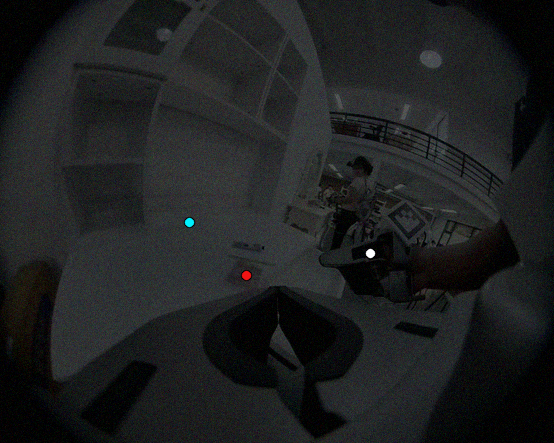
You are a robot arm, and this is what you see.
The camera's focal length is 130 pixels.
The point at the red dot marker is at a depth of 343 mm.
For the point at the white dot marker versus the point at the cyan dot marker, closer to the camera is the point at the white dot marker.
